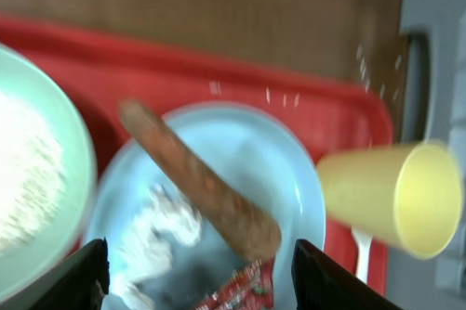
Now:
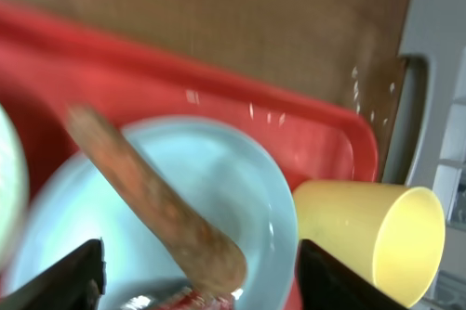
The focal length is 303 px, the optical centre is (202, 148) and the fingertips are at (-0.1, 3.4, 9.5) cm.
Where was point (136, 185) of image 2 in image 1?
[179, 162]
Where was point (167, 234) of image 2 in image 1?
[208, 204]
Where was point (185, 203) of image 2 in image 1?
[220, 178]
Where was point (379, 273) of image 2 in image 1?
[404, 227]
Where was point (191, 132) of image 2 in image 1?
[217, 116]
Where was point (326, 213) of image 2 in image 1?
[348, 180]
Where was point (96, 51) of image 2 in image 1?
[132, 55]
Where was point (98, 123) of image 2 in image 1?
[144, 113]
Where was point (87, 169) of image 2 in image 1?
[135, 155]
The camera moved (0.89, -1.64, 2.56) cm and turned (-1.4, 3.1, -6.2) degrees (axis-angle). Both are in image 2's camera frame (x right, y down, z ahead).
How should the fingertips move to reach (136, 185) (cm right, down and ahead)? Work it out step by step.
In image 1: (179, 162)
Lens distortion: small
Without the rotation = (179, 162) rotated by (1.4, -3.1, 6.2) degrees = (161, 151)
Shift in y = 151 - 185 = -34 px
Pixels from centre = 151 - 148 = 3 px
Depth = (focal length · move down - pixels from centre · move ahead) / shift = (303 · (-1.64) - 3 · 2.56) / (-34) = (-496.92 - 7.68) / (-34) = -504.6 / (-34) = 14.8 cm
Right of the camera = (x - centre x) · depth / focal length = (136 - 202) · 14.8 / 303 = -3.2 cm
Down from the camera = (y - centre y) · depth / focal length = (185 - 148) · 14.8 / 303 = 1.8 cm
From the fingertips = (right, down, depth) - fingertips = (-3.2, 1.8, 14.8) - (-0.1, 3.4, 9.5) = (-3.1, -1.6, 5.3) cm
If I closed now, would that point be between the fingertips? no
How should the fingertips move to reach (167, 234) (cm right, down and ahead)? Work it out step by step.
In image 1: (208, 204)
Lens distortion: small
Without the rotation = (208, 204) rotated by (1.4, -3.1, 6.2) degrees = (186, 196)
Shift in y = 196 - 234 = -38 px
Pixels from centre = 196 - 148 = 48 px
Depth = (focal length · move down - pixels from centre · move ahead) / shift = (303 · (-1.64) - 48 · 2.56) / (-38) = (-496.92 - 122.88) / (-38) = -619.8 / (-38) = 16.3 cm
Right of the camera = (x - centre x) · depth / focal length = (167 - 202) · 16.3 / 303 = -1.9 cm
Down from the camera = (y - centre y) · depth / focal length = (234 - 148) · 16.3 / 303 = 4.6 cm
From the fingertips = (right, down, depth) - fingertips = (-1.9, 4.6, 16.3) - (-0.1, 3.4, 9.5) = (-1.8, 1.2, 6.8) cm
If I closed now, would that point be between the fingertips? no
